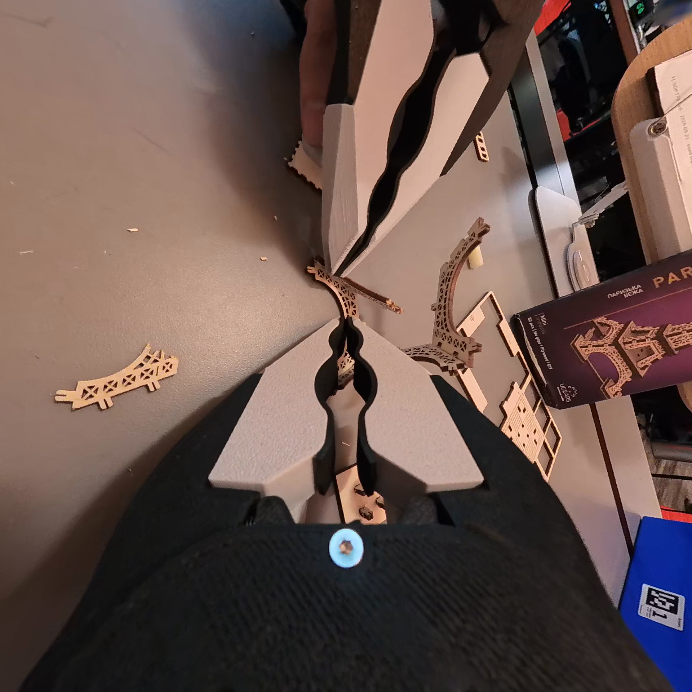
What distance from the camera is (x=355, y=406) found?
15.3 centimetres

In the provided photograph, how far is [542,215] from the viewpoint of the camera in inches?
13.44

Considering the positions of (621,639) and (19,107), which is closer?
(621,639)

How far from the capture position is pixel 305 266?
0.486 ft

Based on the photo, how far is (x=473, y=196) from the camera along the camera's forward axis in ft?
0.857

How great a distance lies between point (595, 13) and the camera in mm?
1199

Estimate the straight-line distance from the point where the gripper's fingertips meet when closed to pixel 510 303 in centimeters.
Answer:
19.4

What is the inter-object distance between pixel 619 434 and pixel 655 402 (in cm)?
156.8

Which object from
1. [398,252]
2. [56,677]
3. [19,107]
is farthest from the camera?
[398,252]

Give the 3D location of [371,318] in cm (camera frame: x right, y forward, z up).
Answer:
(1.5, 16.9, 1.6)

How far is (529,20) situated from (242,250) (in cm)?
15.2

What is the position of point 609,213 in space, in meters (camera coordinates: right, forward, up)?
(1.319, 1.452, 0.662)

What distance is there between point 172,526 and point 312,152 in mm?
170

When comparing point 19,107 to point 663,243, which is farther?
point 663,243

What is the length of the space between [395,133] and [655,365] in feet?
0.867

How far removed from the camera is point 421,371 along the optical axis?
97mm

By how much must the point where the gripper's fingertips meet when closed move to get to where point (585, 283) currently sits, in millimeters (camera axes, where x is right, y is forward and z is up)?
(306, 218, 65)

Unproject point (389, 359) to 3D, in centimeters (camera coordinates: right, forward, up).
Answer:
(1.5, 10.2, -0.5)

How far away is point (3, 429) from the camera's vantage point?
0.269ft

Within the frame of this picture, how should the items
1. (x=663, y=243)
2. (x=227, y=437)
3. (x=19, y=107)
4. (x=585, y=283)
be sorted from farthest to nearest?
1. (x=585, y=283)
2. (x=663, y=243)
3. (x=19, y=107)
4. (x=227, y=437)

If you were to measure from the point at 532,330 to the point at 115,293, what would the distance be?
291mm

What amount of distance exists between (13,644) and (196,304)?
10.8 cm

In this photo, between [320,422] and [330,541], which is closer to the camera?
[330,541]

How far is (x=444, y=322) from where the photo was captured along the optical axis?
0.136 m

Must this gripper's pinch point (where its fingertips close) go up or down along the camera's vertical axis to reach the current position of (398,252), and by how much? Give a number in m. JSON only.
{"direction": "up", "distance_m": 0.047}

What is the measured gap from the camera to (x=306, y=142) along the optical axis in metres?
0.142

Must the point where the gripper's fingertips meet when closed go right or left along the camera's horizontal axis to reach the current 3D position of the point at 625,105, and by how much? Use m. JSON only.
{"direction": "right", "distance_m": 0.235}
